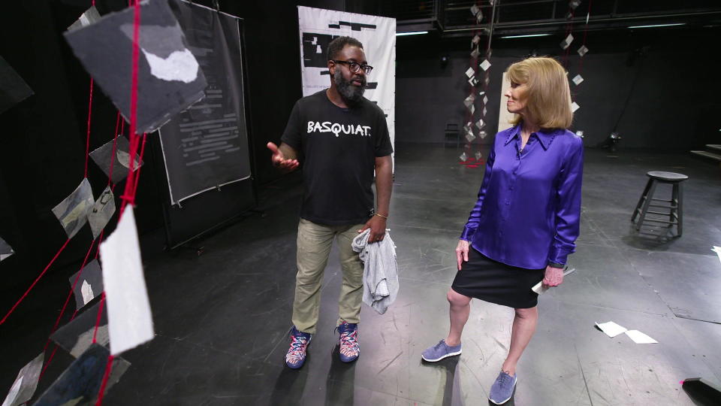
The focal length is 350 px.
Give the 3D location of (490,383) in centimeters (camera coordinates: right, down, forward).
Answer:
(62, 86, 164)

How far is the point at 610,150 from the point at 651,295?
7.13 m

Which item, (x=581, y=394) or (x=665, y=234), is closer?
(x=581, y=394)

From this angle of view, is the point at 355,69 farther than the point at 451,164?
No

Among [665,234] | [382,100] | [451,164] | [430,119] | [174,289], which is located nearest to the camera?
[174,289]

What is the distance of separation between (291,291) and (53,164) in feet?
6.31

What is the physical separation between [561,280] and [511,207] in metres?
0.34

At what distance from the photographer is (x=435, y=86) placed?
9.49m

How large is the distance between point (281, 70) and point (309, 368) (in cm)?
432

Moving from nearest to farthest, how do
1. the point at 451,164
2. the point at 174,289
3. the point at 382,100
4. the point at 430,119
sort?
the point at 174,289 < the point at 382,100 < the point at 451,164 < the point at 430,119

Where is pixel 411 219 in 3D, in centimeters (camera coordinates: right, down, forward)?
(56, 19, 380)

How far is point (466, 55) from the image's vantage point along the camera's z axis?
899 cm

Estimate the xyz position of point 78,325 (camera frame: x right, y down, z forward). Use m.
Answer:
(-0.53, 0.23, 0.65)

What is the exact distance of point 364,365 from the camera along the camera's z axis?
174 cm

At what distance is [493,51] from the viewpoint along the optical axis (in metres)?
8.77

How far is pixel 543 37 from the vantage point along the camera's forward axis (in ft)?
26.9

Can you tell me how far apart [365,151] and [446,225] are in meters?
2.36

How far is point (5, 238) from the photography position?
2170 mm

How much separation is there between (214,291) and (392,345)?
1296 mm

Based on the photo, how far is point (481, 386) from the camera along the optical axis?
5.33ft

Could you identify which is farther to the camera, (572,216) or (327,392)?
(327,392)

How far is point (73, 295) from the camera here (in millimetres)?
2277

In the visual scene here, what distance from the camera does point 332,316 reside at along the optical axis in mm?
2125
